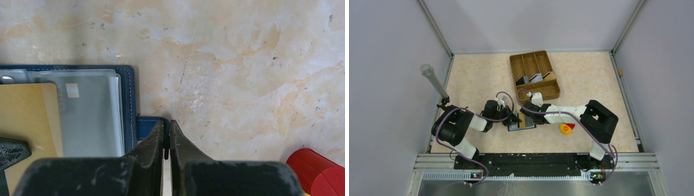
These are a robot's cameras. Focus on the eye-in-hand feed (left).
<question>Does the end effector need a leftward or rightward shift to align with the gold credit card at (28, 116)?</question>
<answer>left</answer>
